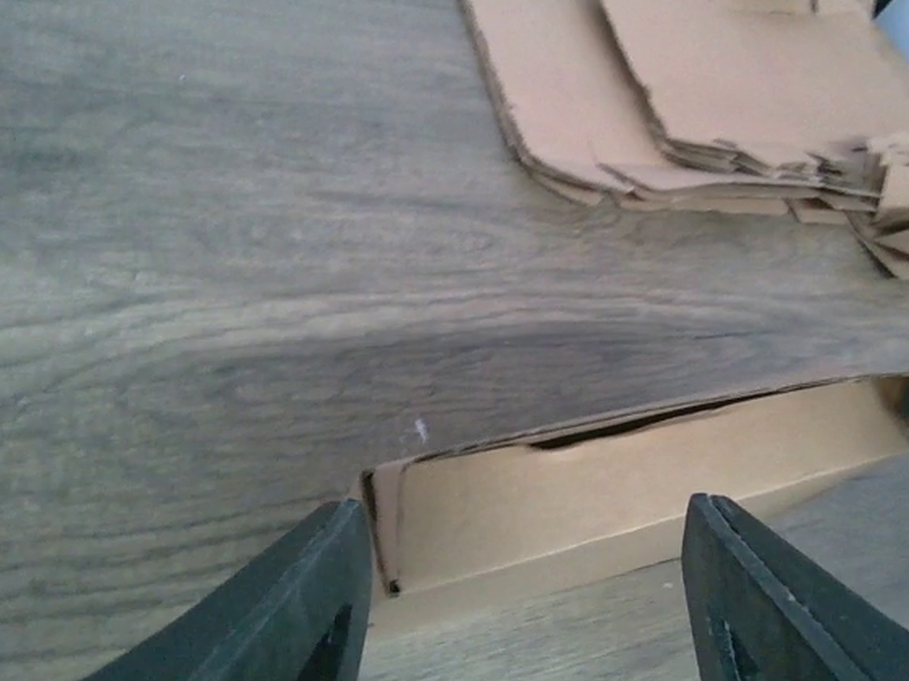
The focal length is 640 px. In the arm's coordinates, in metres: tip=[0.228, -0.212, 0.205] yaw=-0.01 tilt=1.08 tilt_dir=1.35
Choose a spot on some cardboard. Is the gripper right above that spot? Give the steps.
Cardboard: pixel (555, 508)
Going straight down, the gripper lands at: (417, 612)
Offset right in the image: about 0.035 m
Offset up in the image: about 0.026 m
Image right, in the arm's axes = (cos(yaw), sin(yaw)) = (cos(-0.01), sin(-0.01)) = (1.000, -0.010)
Image up, in the arm's axes = (-sin(yaw), cos(yaw)) = (0.010, 1.000)
Move = offset right * image right + offset up * image up = 0.035 * (1.000, -0.010) + 0.026 * (0.010, 1.000) = (0.035, 0.026) m
Target = tip + move = (0.228, -0.212) + (0.035, 0.026) = (0.263, -0.186) m
Distance to move = sqrt(0.035^2 + 0.026^2) = 0.044 m
Lined up (within 0.02 m)? 0.044 >= 0.02, so no
